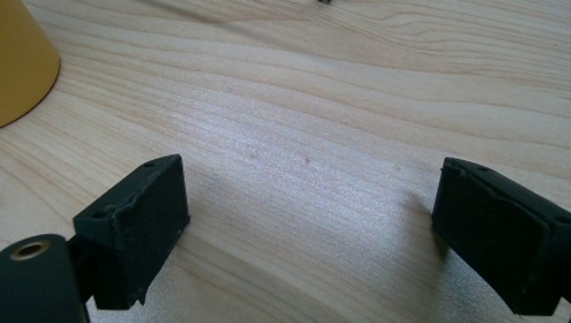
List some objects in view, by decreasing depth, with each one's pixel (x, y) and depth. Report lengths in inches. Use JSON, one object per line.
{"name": "yellow cylindrical object", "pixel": [28, 61], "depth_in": 4.5}
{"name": "small black object", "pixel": [513, 237], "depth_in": 2.7}
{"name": "small black object", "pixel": [123, 240], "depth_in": 2.6}

